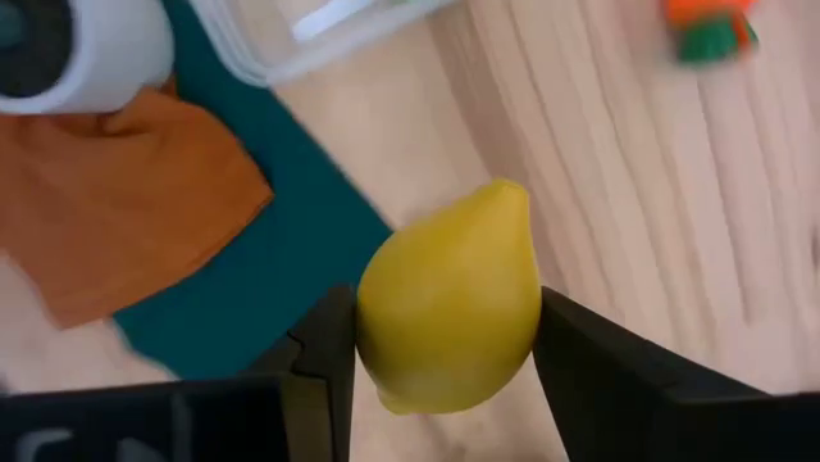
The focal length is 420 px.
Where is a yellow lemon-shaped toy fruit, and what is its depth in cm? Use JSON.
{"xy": [447, 295], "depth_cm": 8.7}
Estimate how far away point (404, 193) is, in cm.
29.2
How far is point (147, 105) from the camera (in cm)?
26.5
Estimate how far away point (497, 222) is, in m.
0.090
